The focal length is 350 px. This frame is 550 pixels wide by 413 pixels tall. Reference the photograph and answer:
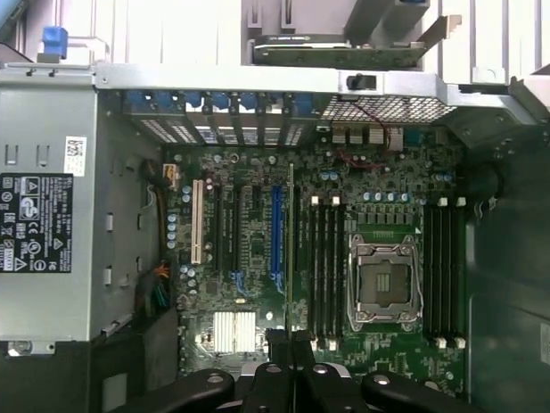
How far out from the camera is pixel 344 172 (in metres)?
0.38

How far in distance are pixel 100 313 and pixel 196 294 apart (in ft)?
0.46

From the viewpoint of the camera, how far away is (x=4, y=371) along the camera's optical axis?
0.22 m

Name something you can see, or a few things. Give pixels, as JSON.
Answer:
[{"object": "ram", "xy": [290, 251]}]

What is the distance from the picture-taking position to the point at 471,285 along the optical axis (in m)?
0.37

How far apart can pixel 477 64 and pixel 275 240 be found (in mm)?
315

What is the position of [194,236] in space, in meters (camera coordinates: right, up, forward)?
(-0.082, -0.031, 0.357)

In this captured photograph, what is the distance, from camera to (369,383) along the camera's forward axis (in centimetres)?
9.9

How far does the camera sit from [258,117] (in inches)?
10.89

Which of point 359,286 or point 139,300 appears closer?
point 139,300

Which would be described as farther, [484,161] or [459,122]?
[484,161]

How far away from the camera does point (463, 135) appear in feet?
1.07

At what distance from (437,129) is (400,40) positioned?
12.4cm

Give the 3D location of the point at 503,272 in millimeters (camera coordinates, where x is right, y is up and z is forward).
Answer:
(214, -62, 327)

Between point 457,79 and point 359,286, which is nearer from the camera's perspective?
point 359,286

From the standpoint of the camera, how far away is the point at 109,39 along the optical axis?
39.3 centimetres

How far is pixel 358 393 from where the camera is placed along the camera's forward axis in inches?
3.60

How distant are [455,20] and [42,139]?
320mm
